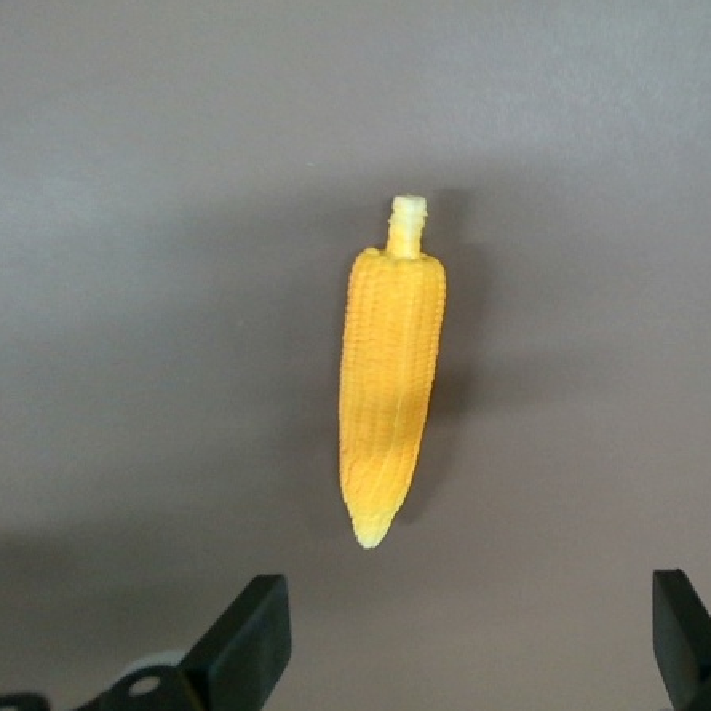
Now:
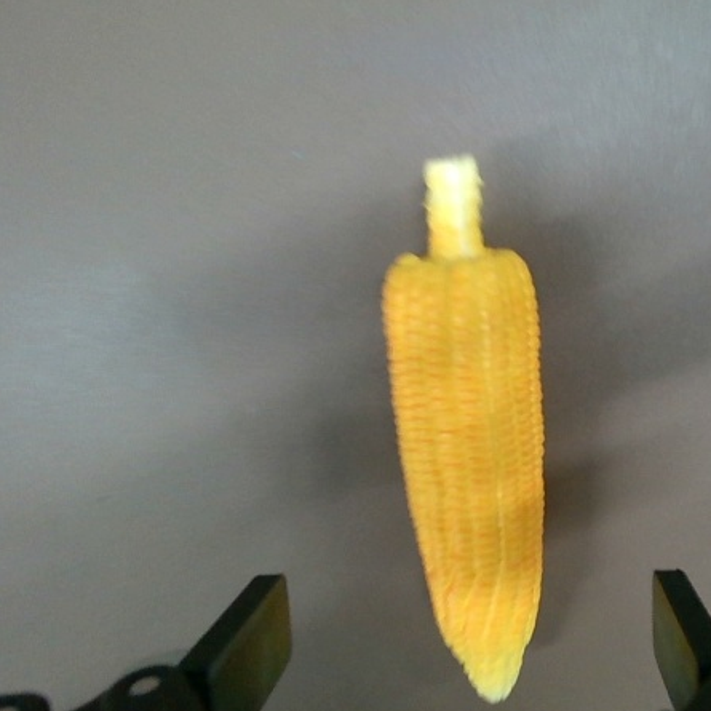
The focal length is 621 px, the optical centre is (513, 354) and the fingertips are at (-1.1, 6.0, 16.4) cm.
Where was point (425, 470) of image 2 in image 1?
[355, 382]
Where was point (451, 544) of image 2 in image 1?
[361, 431]
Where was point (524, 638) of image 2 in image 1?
[396, 504]
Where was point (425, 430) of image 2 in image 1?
[360, 357]
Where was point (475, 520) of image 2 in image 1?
[380, 418]
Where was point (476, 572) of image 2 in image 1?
[374, 453]
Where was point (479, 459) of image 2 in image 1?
[390, 381]
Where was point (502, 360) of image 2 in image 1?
[417, 324]
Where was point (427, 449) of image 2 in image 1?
[358, 369]
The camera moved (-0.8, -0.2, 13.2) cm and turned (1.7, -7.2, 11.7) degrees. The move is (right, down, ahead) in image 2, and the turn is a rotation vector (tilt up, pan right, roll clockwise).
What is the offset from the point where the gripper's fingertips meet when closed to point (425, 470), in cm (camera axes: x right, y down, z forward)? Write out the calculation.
Same point in image 1: (355, 382)
Lens distortion: small
Corrected for the turn = (355, 382) rotated by (-1.7, 7.2, -11.7) degrees = (446, 423)
Disparity in y = 423 - 470 = -47 px
Pixels from centre = 423 - 354 = 69 px
Depth = (focal length * move down - pixels from centre * move ahead) / disparity = (621 * (-0.2) - 69 * 13.2) / (-47) = (-124.2 - 910.8) / (-47) = -1035 / (-47) = 22.0 cm
Right of the camera = (x - centre x) * depth / focal length = (425 - 513) * 22.0 / 621 = -3.1 cm
Down from the camera = (y - centre y) * depth / focal length = (470 - 354) * 22.0 / 621 = 4.1 cm
From the fingertips = (right, down, depth) - fingertips = (-3.1, 4.1, 22.0) - (-1.1, 6.0, 16.4) = (-2.0, -1.9, 5.6) cm
Between the fingers? no
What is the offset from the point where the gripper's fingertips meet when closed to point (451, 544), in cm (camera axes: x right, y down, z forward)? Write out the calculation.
Same point in image 1: (361, 431)
Lens distortion: small
Corrected for the turn = (361, 431) rotated by (-1.7, 7.2, -11.7) degrees = (461, 469)
Disparity in y = 469 - 544 = -75 px
Pixels from centre = 469 - 354 = 115 px
Depth = (focal length * move down - pixels from centre * move ahead) / disparity = (621 * (-0.2) - 115 * 13.2) / (-75) = (-124.2 - 1518) / (-75) = -1642.2 / (-75) = 21.9 cm
Right of the camera = (x - centre x) * depth / focal length = (451 - 513) * 21.9 / 621 = -2.2 cm
Down from the camera = (y - centre y) * depth / focal length = (544 - 354) * 21.9 / 621 = 6.7 cm
From the fingertips = (right, down, depth) - fingertips = (-2.2, 6.7, 21.9) - (-1.1, 6.0, 16.4) = (-1.1, 0.7, 5.5) cm
Between the fingers? no
